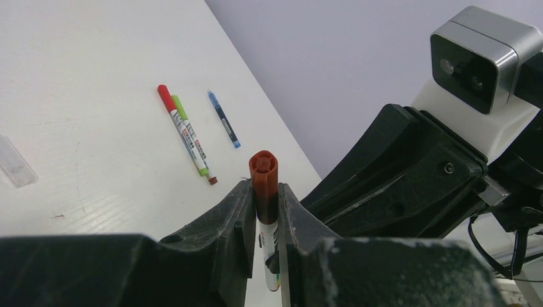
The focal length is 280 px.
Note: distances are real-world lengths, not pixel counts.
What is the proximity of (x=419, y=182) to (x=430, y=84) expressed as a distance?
0.07 meters

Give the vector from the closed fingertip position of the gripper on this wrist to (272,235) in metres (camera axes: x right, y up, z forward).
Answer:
(0.003, -0.027, 0.003)

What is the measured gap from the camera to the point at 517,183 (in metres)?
0.19

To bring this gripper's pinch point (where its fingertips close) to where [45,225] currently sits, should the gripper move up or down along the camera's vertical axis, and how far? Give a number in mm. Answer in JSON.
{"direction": "down", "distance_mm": 34}

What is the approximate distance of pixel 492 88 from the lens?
13.1cm

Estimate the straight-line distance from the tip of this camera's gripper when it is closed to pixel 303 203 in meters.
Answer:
0.04

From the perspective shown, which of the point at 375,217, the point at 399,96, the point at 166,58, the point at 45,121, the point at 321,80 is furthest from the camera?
the point at 321,80

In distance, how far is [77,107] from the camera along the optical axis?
273 mm

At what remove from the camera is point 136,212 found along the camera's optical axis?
10.52 inches

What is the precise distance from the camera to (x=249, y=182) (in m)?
0.14

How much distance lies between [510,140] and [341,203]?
100mm

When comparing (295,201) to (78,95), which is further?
(78,95)

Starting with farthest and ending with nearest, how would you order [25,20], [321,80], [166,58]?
1. [321,80]
2. [166,58]
3. [25,20]

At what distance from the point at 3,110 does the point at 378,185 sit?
0.956ft

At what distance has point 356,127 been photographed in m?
0.72

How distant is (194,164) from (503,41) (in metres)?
0.33

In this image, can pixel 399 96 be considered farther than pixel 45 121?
Yes

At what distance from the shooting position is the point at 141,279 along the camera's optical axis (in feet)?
0.11

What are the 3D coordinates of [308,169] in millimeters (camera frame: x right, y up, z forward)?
(87, -33, 733)

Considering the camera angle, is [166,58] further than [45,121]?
Yes

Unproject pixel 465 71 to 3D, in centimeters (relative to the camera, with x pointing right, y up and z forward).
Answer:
(9.7, 4.3, 14.0)

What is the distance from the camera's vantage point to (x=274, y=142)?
0.64 meters

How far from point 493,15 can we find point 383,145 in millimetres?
82

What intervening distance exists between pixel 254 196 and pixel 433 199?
3.67 inches

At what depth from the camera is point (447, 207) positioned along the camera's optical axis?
15.0 centimetres

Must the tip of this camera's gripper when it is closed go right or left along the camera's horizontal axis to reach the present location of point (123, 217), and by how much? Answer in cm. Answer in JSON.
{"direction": "left", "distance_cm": 13.5}

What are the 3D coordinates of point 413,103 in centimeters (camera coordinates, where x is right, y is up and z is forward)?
(9.3, 3.6, 18.5)
